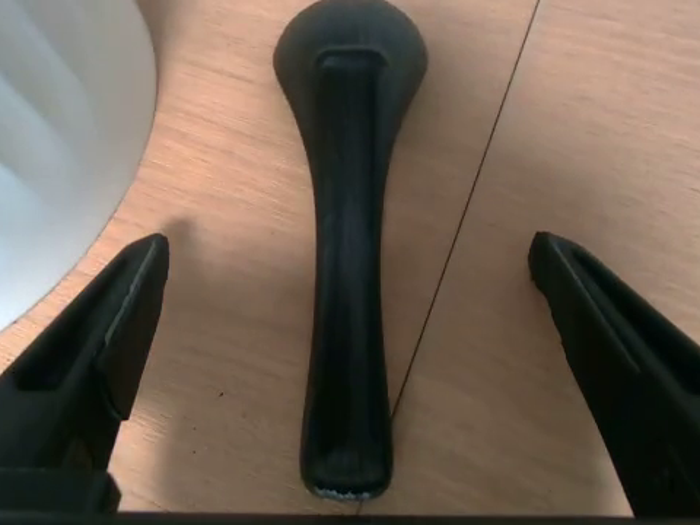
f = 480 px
Prompt: How far does the black handle @ (347,292) lie from the point of view of this shot?
1) 5.3 inches
2) 10.6 inches
3) 21.2 inches
Response: 1

Prompt: Tell me how far into the scene the spot at (457,302) sits, measured from the camera.
1) 5.9 inches
2) 2.9 inches
3) 1.4 inches
4) 11.9 inches
Response: 1

Prompt: What's the z-distance of the spot at (498,416) from the camera?
1) 8.8 inches
2) 5.6 inches
Response: 2

Prompt: I'd like the distance from the camera to the spot at (374,280).
1) 22.0 inches
2) 5.5 inches
3) 8.7 inches
4) 13.9 inches
Response: 2

Prompt: Range to the spot at (177,178)?
1) 23.7 inches
2) 6.3 inches
3) 12.2 inches
Response: 2

Prompt: What's the 3D distance the black handle @ (347,292) to the spot at (382,48)?
1) 3.0 inches
2) 5.2 inches
Response: 1

Prompt: Estimate how far from the lens the spot at (652,145) is.
1) 14.2 inches
2) 6.2 inches
3) 9.4 inches
4) 21.5 inches
Response: 2

